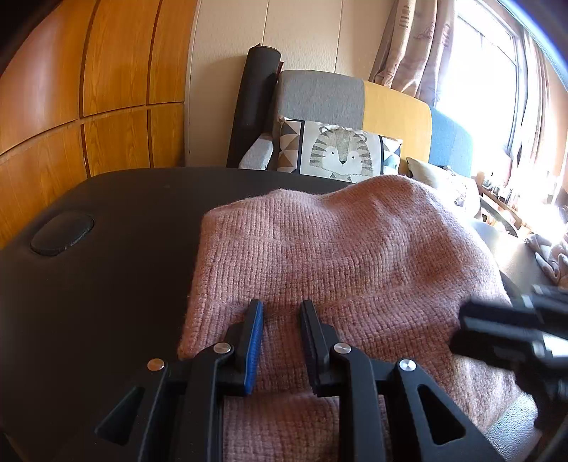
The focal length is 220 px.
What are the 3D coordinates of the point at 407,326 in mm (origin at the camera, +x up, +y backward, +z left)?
(-42, -98, -70)

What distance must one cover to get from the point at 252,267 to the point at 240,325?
40 mm

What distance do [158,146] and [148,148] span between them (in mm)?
78

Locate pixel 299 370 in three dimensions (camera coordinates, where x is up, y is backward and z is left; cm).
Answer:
(-5.9, -9.4, -1.0)

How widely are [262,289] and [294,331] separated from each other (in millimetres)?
29

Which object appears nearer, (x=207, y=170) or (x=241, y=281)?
(x=241, y=281)

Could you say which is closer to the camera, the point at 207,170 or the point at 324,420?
the point at 324,420

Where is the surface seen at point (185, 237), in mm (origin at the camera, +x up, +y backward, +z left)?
(13, -235, 104)

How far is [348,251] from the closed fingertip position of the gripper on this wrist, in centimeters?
5.8

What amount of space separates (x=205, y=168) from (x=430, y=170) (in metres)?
0.89

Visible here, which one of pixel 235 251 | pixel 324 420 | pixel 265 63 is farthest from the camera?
pixel 265 63

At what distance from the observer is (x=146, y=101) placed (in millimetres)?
612

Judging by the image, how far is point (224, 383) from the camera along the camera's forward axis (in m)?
0.06

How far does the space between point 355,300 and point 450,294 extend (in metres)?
0.07

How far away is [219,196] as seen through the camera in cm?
32.0

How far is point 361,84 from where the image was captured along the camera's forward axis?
711mm

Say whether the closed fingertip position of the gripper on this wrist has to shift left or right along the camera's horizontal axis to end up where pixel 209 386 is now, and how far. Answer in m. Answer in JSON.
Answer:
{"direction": "left", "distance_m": 0.021}

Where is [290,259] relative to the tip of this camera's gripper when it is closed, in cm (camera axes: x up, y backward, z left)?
(2.8, -0.6, -0.8)

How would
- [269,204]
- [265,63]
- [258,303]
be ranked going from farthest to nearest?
[265,63], [269,204], [258,303]

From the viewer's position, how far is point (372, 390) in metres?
0.05

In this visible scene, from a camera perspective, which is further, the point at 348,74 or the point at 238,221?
the point at 348,74

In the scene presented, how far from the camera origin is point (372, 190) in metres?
0.19

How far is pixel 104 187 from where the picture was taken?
0.35 meters

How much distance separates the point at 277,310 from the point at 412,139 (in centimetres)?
104.4

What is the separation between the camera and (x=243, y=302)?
113mm

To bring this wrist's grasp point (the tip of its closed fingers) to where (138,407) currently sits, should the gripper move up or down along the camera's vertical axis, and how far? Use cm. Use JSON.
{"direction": "down", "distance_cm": 1.8}

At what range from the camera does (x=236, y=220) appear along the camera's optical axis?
0.510 feet
